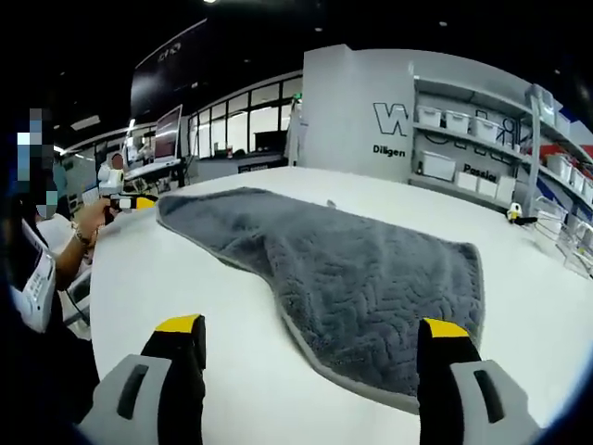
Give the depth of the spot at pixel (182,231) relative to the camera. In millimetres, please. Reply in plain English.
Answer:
The spot at pixel (182,231) is at a depth of 344 mm.
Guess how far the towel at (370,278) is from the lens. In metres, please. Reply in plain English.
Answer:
In this image, the depth of the towel at (370,278) is roughly 0.232 m.
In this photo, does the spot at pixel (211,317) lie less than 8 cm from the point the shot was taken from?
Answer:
nope
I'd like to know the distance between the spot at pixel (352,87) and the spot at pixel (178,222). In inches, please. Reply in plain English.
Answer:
The vector from the spot at pixel (352,87) to the spot at pixel (178,222) has a length of 115.7 in.
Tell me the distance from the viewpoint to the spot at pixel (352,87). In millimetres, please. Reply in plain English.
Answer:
The spot at pixel (352,87) has a depth from the camera of 2231 mm.
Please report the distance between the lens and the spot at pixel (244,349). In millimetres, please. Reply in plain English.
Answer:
Along the camera's viewing axis, the spot at pixel (244,349) is 147 mm out.
